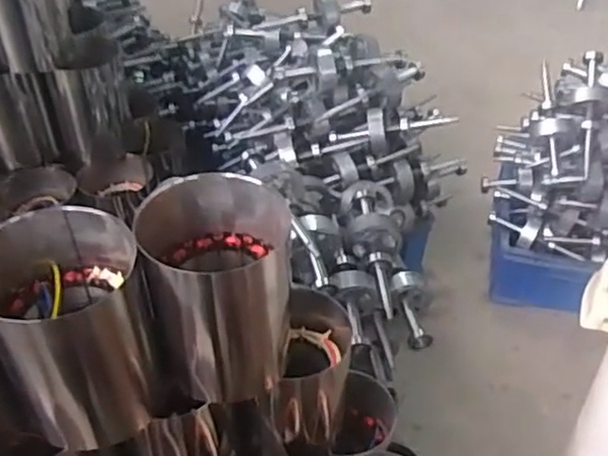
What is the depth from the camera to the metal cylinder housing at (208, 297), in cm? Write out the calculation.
Edges: (211, 172), (211, 403)
Physical span parallel to the image plane ≈ 20.5 cm
Span in pixels = 403 − 172 = 231 px
Focal length ≈ 670 px
Distance from the camera = focal length × physical span ÷ span in pixels = 670 × 20.5 ÷ 231 = 59.5 cm
